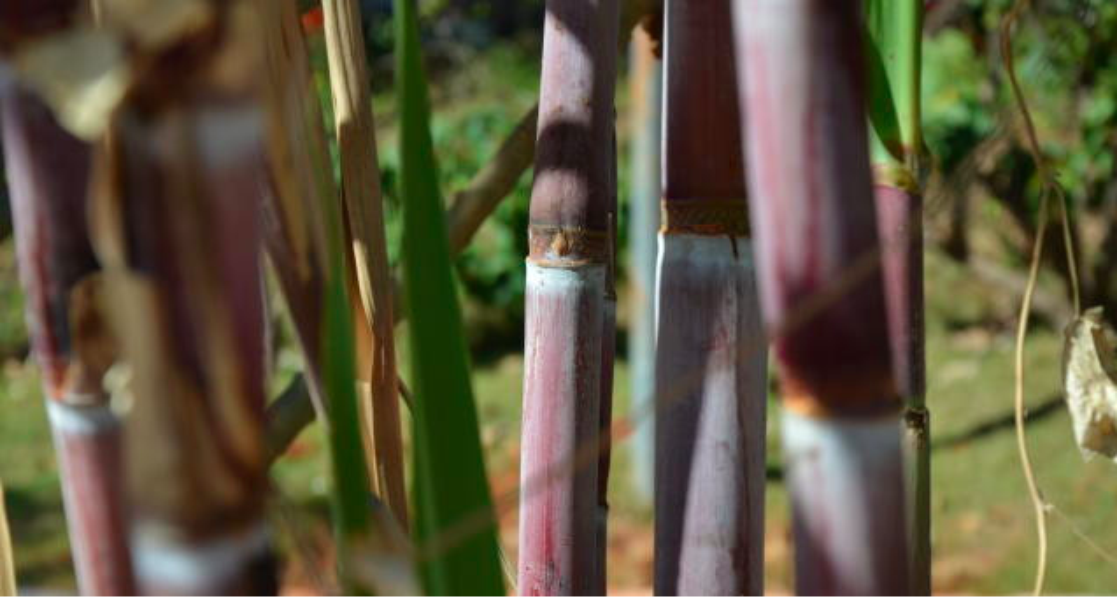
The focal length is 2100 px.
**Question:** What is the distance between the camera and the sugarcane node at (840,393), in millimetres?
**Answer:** 584

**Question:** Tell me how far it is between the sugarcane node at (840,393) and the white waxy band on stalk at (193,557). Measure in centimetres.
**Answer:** 18.5

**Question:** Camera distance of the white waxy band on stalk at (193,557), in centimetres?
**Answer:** 58.1

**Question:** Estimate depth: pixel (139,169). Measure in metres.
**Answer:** 0.559

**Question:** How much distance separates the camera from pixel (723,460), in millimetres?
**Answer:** 860

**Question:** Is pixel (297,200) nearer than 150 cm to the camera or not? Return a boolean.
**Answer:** True

